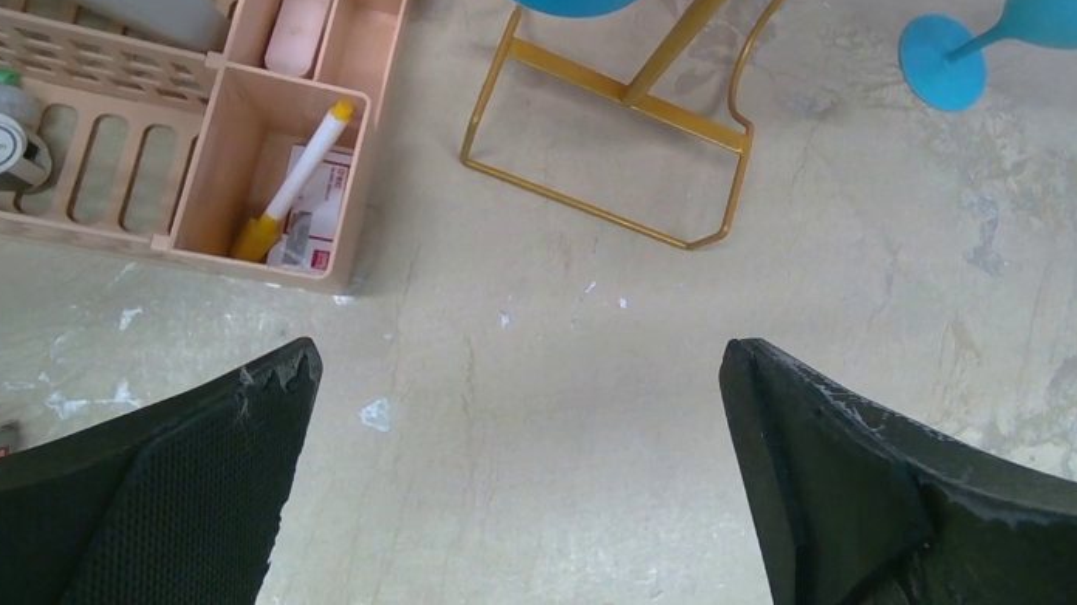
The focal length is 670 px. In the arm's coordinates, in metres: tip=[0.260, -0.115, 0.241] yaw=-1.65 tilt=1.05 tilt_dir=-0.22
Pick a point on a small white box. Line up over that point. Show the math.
Small white box: pixel (300, 252)
Spot straight below the gripper: (456, 368)
Gap right in the image ≈ -0.083 m
Gap up in the image ≈ 0.058 m
Image right, in the arm's axes = (cos(yaw), sin(yaw)) = (cos(-1.65), sin(-1.65)) = (-0.079, -0.997)
Image up, in the arm's axes = (-sin(yaw), cos(yaw)) = (0.997, -0.079)
Move = gap right · image right + gap up · image up = -0.083 · (-0.079, -0.997) + 0.058 · (0.997, -0.079) = (0.064, 0.078) m
Target = tip + move = (0.260, -0.115) + (0.064, 0.078) = (0.324, -0.037) m
Distance to move = √(0.064² + 0.078²) = 0.101 m
Lined up already (within 0.02 m)? 0.101 ≥ 0.02, so no
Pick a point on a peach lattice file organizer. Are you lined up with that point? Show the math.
Peach lattice file organizer: pixel (174, 129)
Spot straight below the gripper: (456, 368)
Gap right in the image ≈ -0.152 m
Gap up in the image ≈ 0.122 m
Image right, in the arm's axes = (cos(yaw), sin(yaw)) = (cos(-1.65), sin(-1.65)) = (-0.079, -0.997)
Image up, in the arm's axes = (-sin(yaw), cos(yaw)) = (0.997, -0.079)
Move = gap right · image right + gap up · image up = -0.152 · (-0.079, -0.997) + 0.122 · (0.997, -0.079) = (0.134, 0.142) m
Target = tip + move = (0.260, -0.115) + (0.134, 0.142) = (0.394, 0.027) m
Distance to move = √(0.134² + 0.142²) = 0.195 m
Lined up (within 0.02 m)? 0.195 ≥ 0.02, so no
